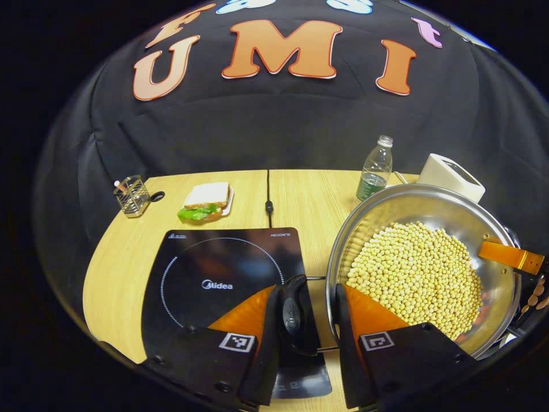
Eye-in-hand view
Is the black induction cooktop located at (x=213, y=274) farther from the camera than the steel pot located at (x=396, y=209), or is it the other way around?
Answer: The black induction cooktop
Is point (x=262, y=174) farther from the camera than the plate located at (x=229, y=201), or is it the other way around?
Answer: Point (x=262, y=174)
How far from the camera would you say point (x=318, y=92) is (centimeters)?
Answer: Approximately 45.7cm
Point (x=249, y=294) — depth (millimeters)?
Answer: Approximately 234mm
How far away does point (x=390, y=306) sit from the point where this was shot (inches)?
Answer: Approximately 5.6in
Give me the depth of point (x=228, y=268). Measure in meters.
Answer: Approximately 0.273m
